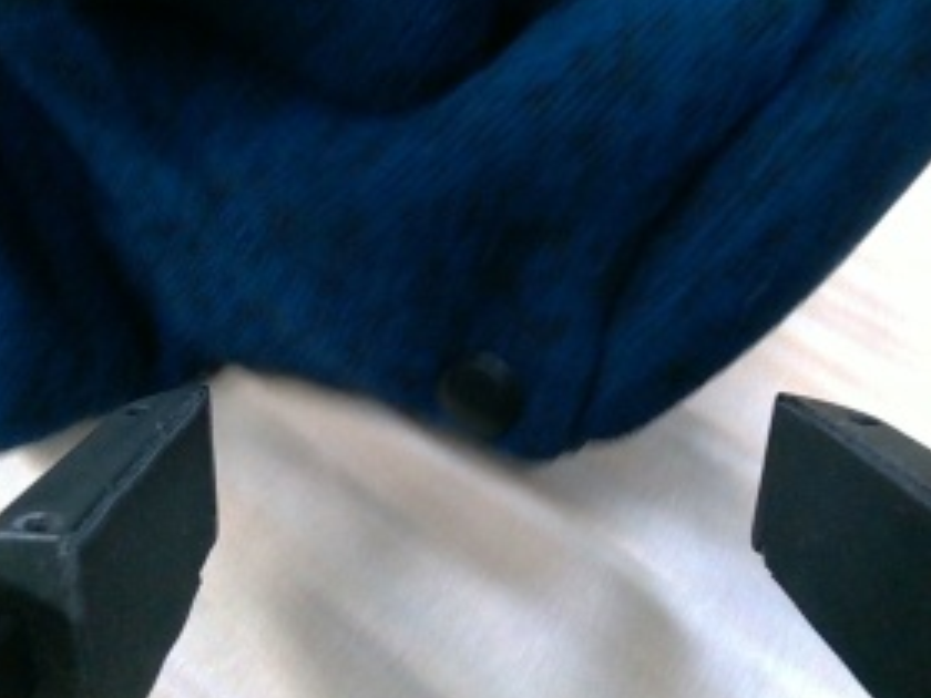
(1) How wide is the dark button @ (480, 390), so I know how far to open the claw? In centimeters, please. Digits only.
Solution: 1.2
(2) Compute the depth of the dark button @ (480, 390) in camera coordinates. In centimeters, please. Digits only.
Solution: 10.2
